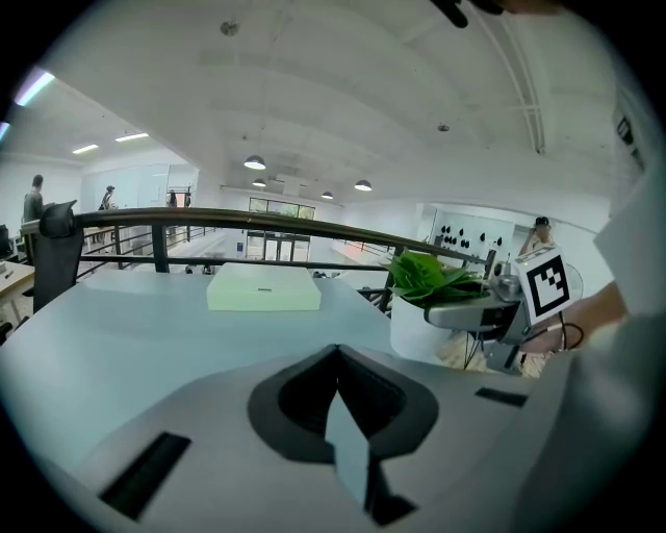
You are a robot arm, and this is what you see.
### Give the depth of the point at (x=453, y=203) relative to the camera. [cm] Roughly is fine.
314cm.

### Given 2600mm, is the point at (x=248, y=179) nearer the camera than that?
No.

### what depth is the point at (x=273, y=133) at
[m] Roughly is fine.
3.55m.

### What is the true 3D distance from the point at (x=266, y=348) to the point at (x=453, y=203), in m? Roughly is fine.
4.54m.

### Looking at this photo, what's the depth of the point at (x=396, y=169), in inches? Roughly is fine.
173in.

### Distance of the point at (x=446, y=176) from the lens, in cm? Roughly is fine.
310cm.

